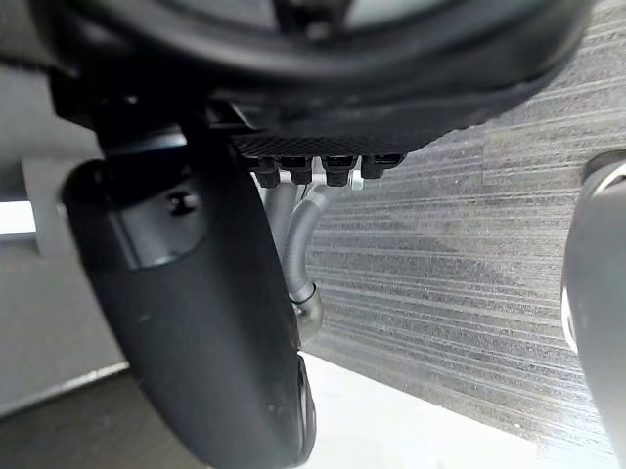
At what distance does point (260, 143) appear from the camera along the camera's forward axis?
7.0 centimetres

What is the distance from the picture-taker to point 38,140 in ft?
0.459

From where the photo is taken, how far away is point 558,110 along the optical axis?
46.8cm

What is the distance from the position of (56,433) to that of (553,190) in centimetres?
63.5

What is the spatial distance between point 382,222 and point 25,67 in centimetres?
65.1

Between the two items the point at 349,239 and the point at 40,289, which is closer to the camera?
the point at 40,289

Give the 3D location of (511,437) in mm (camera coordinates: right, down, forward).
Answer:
(374, 391, 565)

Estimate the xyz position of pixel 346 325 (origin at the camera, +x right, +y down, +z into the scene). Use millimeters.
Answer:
(78, 246, 810)

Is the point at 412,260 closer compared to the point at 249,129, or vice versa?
the point at 249,129

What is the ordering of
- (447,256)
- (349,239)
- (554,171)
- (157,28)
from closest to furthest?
(157,28)
(554,171)
(447,256)
(349,239)

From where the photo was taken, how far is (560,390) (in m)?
0.524

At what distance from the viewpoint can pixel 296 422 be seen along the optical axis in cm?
6.8

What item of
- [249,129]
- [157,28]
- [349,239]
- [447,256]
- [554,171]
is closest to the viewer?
[157,28]

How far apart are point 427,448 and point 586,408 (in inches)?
11.21

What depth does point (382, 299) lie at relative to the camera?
2.378 feet

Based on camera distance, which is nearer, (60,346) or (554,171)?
(60,346)

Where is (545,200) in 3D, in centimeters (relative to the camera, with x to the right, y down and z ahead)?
(38.3, -6.1, 49.7)

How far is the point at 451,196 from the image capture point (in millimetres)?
589

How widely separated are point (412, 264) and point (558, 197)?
11.22 inches

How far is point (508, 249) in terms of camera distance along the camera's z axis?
1.783 ft

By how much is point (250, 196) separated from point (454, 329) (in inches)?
26.46

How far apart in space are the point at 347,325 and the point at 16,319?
2.461ft

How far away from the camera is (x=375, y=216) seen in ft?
2.307
